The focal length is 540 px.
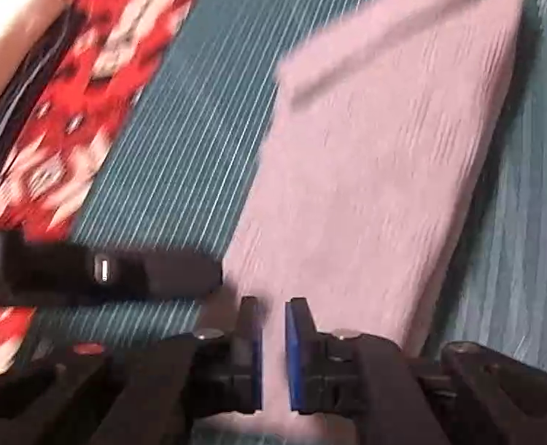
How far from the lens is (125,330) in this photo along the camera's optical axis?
284mm

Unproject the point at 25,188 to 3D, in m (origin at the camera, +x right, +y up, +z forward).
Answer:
(-0.203, 0.025, 0.415)

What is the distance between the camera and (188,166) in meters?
0.332

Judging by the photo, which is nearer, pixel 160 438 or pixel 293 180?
pixel 160 438

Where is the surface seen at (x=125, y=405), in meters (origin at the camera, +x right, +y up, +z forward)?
(-0.021, -0.026, 0.072)

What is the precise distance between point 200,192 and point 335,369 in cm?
23.0

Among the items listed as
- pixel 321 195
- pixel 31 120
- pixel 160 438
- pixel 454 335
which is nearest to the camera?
pixel 160 438

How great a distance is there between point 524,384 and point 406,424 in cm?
2.3

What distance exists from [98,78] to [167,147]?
0.155 meters

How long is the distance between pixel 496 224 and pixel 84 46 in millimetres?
445

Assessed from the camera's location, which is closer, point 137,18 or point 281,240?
point 281,240

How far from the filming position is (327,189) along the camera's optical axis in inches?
9.19

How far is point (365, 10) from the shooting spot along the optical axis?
0.268 m

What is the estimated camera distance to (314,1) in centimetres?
36.9

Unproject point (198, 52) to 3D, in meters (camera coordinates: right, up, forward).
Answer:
(-0.057, 0.128, 0.396)

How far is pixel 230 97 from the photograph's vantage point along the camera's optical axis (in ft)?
1.147

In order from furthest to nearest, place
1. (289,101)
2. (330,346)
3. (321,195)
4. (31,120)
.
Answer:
1. (31,120)
2. (289,101)
3. (321,195)
4. (330,346)

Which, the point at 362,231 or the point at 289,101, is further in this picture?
the point at 289,101

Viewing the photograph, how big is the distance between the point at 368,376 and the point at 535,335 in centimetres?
13.8

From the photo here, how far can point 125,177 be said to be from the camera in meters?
0.356

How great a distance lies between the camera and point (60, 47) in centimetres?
51.7

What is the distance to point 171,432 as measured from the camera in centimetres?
6.7

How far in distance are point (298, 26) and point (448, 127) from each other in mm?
179
